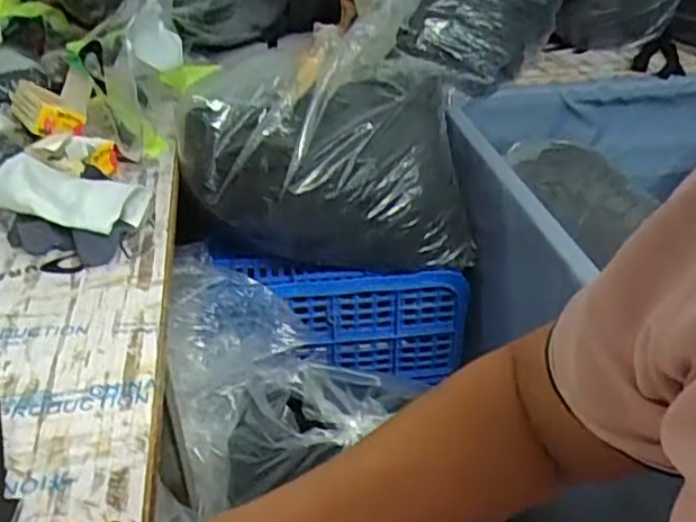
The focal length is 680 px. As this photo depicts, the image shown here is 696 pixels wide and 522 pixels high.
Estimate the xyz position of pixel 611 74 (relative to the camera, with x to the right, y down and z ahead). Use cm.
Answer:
(50.3, -35.6, 130.5)

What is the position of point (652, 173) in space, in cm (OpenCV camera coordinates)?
(57.5, -16.4, 128.6)

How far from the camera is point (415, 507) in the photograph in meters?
0.372

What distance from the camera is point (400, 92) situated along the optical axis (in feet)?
3.077

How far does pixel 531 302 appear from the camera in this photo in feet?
3.513

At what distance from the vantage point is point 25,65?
1092 mm

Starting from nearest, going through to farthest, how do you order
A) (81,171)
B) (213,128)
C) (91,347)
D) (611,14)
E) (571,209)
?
(91,347) → (81,171) → (213,128) → (571,209) → (611,14)

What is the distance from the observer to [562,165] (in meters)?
1.085

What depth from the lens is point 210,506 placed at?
31.81 inches

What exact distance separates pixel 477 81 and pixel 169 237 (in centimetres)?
62.0

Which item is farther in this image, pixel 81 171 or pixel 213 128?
pixel 213 128

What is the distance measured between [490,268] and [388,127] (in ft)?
0.863

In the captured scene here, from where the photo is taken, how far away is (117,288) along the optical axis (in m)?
0.679

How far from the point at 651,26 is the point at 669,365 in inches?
53.95

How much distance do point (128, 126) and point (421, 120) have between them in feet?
1.334

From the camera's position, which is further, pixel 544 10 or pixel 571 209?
pixel 544 10

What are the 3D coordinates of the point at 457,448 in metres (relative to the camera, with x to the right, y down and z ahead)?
(0.060, 0.103, 0.376)

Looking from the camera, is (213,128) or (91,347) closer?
(91,347)

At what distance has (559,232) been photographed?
0.773 meters

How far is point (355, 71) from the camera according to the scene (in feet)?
3.103

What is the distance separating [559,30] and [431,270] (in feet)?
2.194

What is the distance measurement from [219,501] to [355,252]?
0.374 metres

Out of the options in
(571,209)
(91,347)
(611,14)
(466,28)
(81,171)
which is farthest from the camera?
(611,14)
